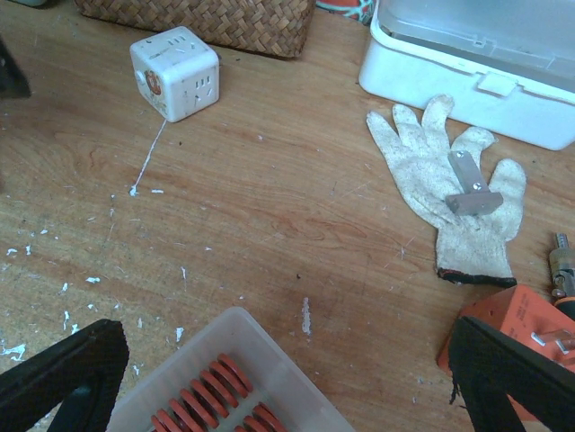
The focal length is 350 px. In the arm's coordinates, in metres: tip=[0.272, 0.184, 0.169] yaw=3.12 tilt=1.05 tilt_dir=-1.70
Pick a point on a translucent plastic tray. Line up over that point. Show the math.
Translucent plastic tray: pixel (234, 335)
Where the gripper would land: (251, 390)
Offset right in the image ~ -0.013 m
Offset up in the image ~ 0.026 m
Image right, in the arm's axes = (cos(yaw), sin(yaw)) = (cos(3.12), sin(3.12)) = (-1.000, 0.022)
Image up, in the arm's axes = (-sin(yaw), cos(yaw)) = (-0.022, -1.000)
Move = offset right * image right + offset up * image up = -0.013 * (-1.000, 0.022) + 0.026 * (-0.022, -1.000) = (0.012, -0.026) m
New position = tip + move = (0.272, 0.184) + (0.012, -0.026) = (0.284, 0.158) m
Distance to move = sqrt(0.012**2 + (-0.026)**2) = 0.029 m
Already lined up (within 0.02 m)? 0.029 >= 0.02, so no
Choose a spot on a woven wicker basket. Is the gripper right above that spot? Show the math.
Woven wicker basket: pixel (272, 27)
Where the gripper would land: (251, 390)
Offset right in the image ~ 0.002 m
Offset up in the image ~ 0.335 m
Image right, in the arm's axes = (cos(yaw), sin(yaw)) = (cos(3.12), sin(3.12)) = (-1.000, 0.022)
Image up, in the arm's axes = (-sin(yaw), cos(yaw)) = (-0.022, -1.000)
Move = offset right * image right + offset up * image up = 0.002 * (-1.000, 0.022) + 0.335 * (-0.022, -1.000) = (-0.009, -0.335) m
New position = tip + move = (0.272, 0.184) + (-0.009, -0.335) = (0.263, -0.151) m
Distance to move = sqrt((-0.009)**2 + (-0.335)**2) = 0.335 m
Lined up (within 0.02 m)? 0.335 >= 0.02, so no
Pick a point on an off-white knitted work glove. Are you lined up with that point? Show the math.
Off-white knitted work glove: pixel (472, 254)
Where the gripper would land: (251, 390)
Offset right in the image ~ 0.187 m
Offset up in the image ~ 0.111 m
Image right, in the arm's axes = (cos(yaw), sin(yaw)) = (cos(3.12), sin(3.12)) = (-1.000, 0.022)
Image up, in the arm's axes = (-sin(yaw), cos(yaw)) = (-0.022, -1.000)
Move = offset right * image right + offset up * image up = 0.187 * (-1.000, 0.022) + 0.111 * (-0.022, -1.000) = (-0.189, -0.107) m
New position = tip + move = (0.272, 0.184) + (-0.189, -0.107) = (0.083, 0.077) m
Distance to move = sqrt((-0.189)**2 + (-0.107)**2) = 0.217 m
Lined up (within 0.02 m)? 0.217 >= 0.02, so no
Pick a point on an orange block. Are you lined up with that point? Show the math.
Orange block: pixel (516, 310)
Where the gripper would land: (251, 390)
Offset right in the image ~ 0.162 m
Offset up in the image ~ 0.044 m
Image right, in the arm's axes = (cos(yaw), sin(yaw)) = (cos(3.12), sin(3.12)) = (-1.000, 0.022)
Image up, in the arm's axes = (-sin(yaw), cos(yaw)) = (-0.022, -1.000)
Move = offset right * image right + offset up * image up = 0.162 * (-1.000, 0.022) + 0.044 * (-0.022, -1.000) = (-0.163, -0.040) m
New position = tip + move = (0.272, 0.184) + (-0.163, -0.040) = (0.109, 0.144) m
Distance to move = sqrt((-0.163)**2 + (-0.040)**2) = 0.168 m
Lined up (within 0.02 m)? 0.168 >= 0.02, so no
